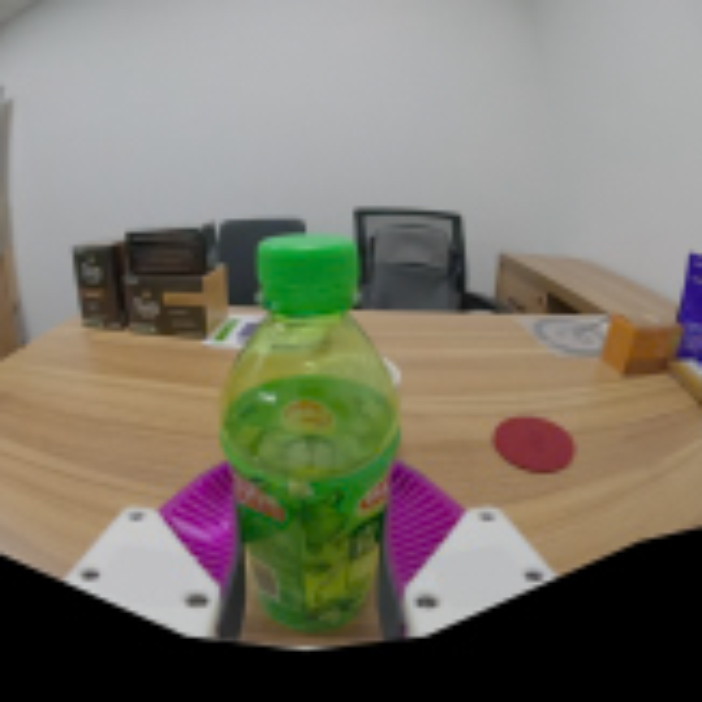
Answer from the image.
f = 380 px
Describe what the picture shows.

A plastic bottle of yellow-green drink is held between gripper fingers in front of a wooden table with dark boxes, a red disc and an orange block on it, and office chairs behind.

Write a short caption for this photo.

A gripper holds a green-capped drink bottle over a wooden table in an office.

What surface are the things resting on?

A light wooden table

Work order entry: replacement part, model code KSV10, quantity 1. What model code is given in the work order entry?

KSV10

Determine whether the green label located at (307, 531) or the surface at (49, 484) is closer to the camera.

green label located at (307, 531)

